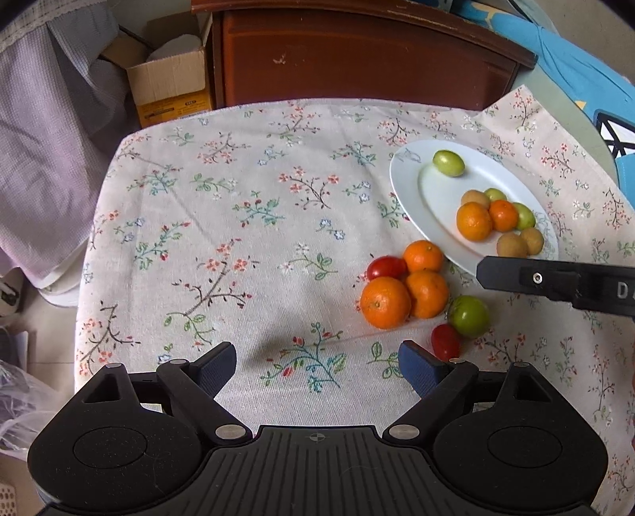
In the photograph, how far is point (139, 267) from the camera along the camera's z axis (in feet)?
0.636

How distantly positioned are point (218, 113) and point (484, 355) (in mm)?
369

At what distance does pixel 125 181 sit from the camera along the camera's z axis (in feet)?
0.779

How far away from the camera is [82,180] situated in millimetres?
332

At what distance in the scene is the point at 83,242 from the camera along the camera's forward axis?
39.7 cm

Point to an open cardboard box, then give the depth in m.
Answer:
(171,87), 0.347 m

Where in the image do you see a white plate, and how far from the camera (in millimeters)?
(412, 186), 259 millimeters

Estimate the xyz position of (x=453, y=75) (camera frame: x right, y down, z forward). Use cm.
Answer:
(19.5, -28.8, 32.4)

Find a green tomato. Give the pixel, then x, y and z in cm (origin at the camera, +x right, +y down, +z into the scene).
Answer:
(468, 316), at (10.0, 2.8, 17.7)

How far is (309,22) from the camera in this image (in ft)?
0.771

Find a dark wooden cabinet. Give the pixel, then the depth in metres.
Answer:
[357, 55], 0.284 metres

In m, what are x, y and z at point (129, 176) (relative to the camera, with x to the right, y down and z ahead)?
(-0.190, -0.098, 0.242)

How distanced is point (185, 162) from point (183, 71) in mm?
217

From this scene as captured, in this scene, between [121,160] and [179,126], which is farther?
[179,126]

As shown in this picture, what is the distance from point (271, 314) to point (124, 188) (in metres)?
0.196

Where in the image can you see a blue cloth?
[575, 79]

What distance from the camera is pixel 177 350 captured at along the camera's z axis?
0.166m

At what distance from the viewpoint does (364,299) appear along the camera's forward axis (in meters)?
0.184

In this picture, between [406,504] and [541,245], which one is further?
[541,245]

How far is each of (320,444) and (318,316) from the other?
135mm

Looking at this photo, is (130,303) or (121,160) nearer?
(130,303)

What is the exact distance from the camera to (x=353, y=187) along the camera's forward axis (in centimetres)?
26.0
